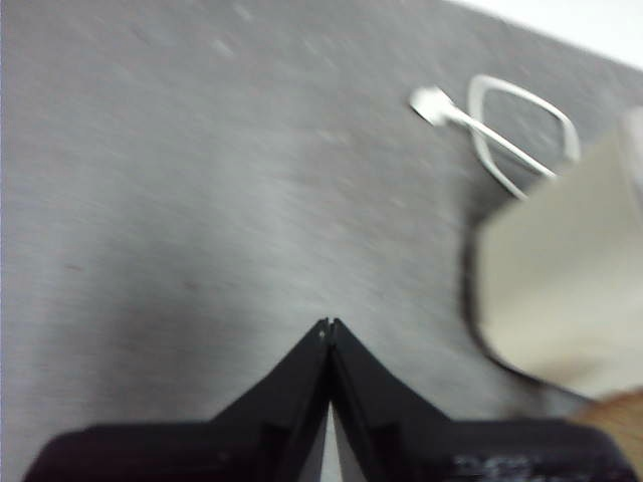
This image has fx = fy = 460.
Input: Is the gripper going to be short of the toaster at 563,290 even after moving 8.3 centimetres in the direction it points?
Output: yes
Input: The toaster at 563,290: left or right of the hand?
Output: To line up with the toaster at 563,290, the gripper must shift right.
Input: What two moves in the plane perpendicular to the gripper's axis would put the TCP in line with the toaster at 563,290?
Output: To center the toaster at 563,290 on the tool axis, the gripper moves 15.7 centimetres to the right and 6.7 centimetres down.
